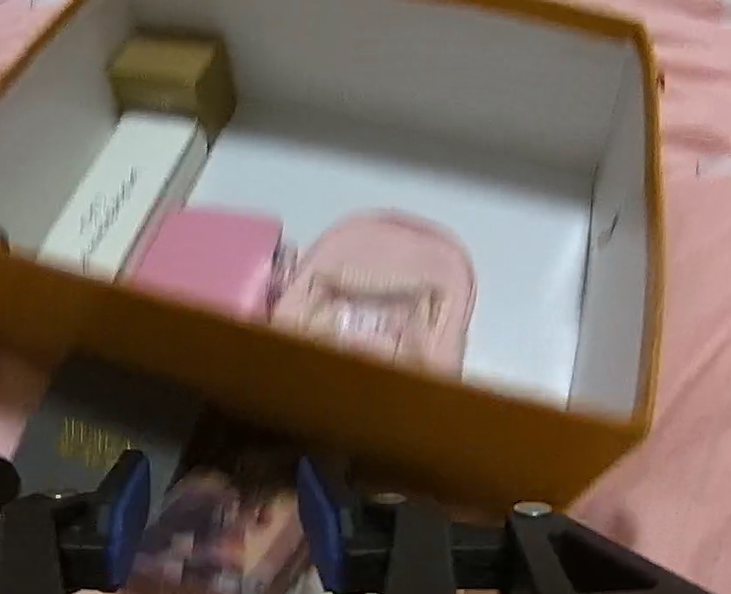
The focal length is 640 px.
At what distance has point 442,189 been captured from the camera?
38.0cm

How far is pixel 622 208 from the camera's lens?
11.43 inches

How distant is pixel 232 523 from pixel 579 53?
0.282 m

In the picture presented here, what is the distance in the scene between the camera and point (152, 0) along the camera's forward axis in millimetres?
360

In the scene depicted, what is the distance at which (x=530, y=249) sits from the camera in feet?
1.177

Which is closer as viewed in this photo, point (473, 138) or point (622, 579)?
point (622, 579)

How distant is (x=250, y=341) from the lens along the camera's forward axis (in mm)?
211

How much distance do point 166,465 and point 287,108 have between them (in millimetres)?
252

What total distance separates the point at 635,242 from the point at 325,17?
0.208 meters

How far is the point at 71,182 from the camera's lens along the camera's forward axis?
13.85 inches

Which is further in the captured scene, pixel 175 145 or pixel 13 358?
pixel 175 145

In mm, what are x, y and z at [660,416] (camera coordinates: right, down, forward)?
(130, 49, 262)

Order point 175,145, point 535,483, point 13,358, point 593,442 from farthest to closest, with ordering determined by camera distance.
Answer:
point 175,145
point 13,358
point 535,483
point 593,442

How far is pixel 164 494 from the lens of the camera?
9.58 inches

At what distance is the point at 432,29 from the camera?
0.336 metres

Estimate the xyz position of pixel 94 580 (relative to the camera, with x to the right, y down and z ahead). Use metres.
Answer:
(-0.037, 0.040, 0.081)

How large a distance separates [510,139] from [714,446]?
220mm

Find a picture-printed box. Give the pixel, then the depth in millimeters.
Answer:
[229, 545], 222 millimeters
